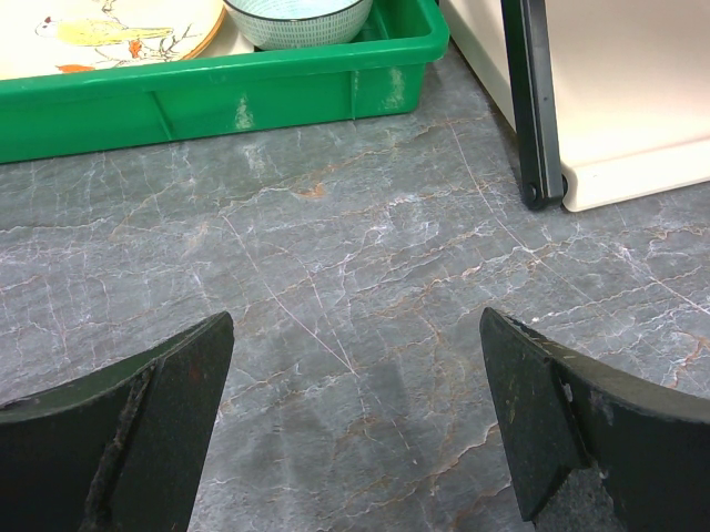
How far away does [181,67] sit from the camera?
24.6 centimetres

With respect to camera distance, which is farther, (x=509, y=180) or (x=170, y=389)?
(x=509, y=180)

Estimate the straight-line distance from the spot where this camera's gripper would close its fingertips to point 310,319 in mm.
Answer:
89

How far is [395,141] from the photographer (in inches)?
11.97

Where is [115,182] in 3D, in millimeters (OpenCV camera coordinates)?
(-162, -56, 284)

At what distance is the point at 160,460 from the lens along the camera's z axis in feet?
0.338

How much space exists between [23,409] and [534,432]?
0.101 metres

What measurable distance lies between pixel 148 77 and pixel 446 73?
21.8cm

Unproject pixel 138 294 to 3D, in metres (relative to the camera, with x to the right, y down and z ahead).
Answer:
(-0.125, 0.015, 0.242)

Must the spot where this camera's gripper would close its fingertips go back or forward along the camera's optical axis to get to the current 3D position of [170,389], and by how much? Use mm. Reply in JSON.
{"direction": "back", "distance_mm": 41}

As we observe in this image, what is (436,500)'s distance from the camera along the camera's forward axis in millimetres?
189

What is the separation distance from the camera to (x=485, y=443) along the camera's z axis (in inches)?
7.91

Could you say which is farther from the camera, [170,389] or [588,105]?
[588,105]

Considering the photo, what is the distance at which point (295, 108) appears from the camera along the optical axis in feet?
0.953

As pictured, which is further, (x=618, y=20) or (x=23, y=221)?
(x=618, y=20)

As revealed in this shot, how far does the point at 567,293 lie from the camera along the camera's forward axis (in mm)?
242

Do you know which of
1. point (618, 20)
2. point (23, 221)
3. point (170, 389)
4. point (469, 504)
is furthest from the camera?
point (618, 20)

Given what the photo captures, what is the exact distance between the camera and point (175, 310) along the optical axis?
236 millimetres

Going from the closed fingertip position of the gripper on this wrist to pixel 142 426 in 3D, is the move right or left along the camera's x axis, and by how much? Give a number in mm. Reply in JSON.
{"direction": "left", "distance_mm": 47}

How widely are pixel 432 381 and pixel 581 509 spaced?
0.142m

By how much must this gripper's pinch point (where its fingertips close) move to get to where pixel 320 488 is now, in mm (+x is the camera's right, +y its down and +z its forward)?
(-17, 79, 42)

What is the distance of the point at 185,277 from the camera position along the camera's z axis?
0.247m

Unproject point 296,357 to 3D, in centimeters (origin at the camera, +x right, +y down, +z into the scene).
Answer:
(-3.3, 4.6, 22.3)

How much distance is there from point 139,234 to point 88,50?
0.166m

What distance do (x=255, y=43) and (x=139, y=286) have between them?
0.185 m

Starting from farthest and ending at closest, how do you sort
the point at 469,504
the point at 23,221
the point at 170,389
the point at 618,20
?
the point at 618,20, the point at 23,221, the point at 469,504, the point at 170,389

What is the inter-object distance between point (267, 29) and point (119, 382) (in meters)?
0.264
